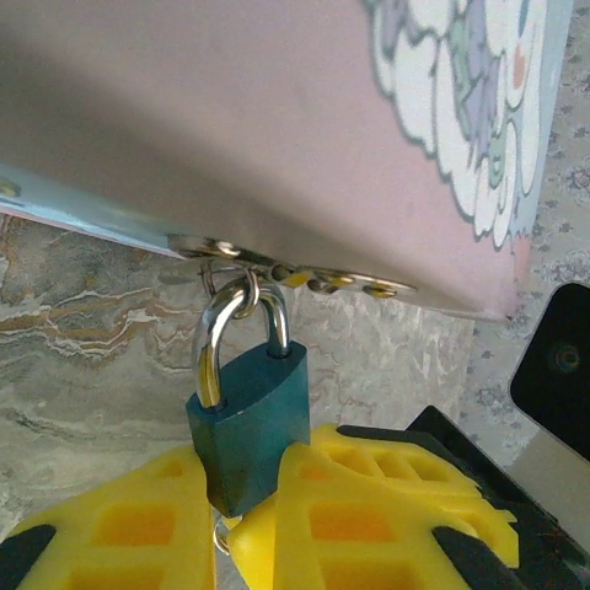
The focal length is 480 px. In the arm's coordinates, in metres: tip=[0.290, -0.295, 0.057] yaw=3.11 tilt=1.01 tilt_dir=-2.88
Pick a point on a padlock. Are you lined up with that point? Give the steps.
Padlock: at (248, 406)
Going straight down, the gripper lands at: (243, 477)
Gap right in the picture ≈ -0.007 m
Gap up in the picture ≈ 0.019 m
Picture right, in the arm's axes = (cos(yaw), sin(yaw)) = (cos(3.11), sin(3.11)) = (-1.000, 0.032)
Picture up, in the arm's axes = (-sin(yaw), cos(yaw)) = (-0.032, -1.000)
Move = gap right × picture right + gap up × picture up = -0.007 × (-1.000, 0.032) + 0.019 × (-0.032, -1.000) = (0.006, -0.019) m
Goal = tip + move = (0.290, -0.295) + (0.006, -0.019) = (0.296, -0.314) m
Distance to move = √(0.006² + (-0.019)²) = 0.01992 m
Lined up (within 0.02 m)? 0.01992 < 0.02, so yes
